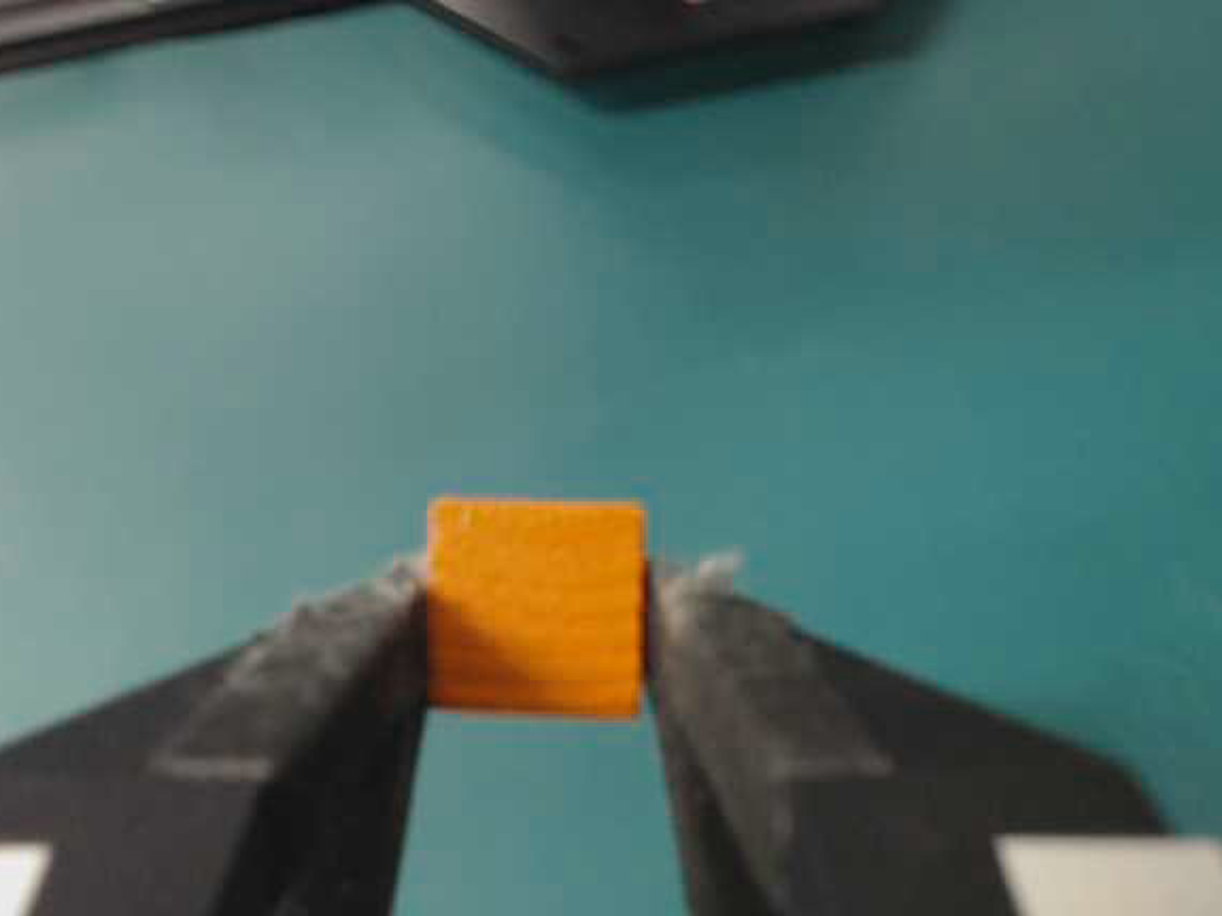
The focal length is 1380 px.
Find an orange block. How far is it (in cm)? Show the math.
Pixel: (536, 583)
Opposite edges: (427, 605), (642, 610)
Apparent size = √((642 - 427)² + (610 - 605)²) = 215 px
Real size ≈ 2.2 cm
Distance from the camera = focal length × real size / apparent size = 1380 × 2.2 / 215 = 14.1 cm
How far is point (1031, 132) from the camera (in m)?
0.376
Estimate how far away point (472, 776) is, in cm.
33.3
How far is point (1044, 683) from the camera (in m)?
0.341
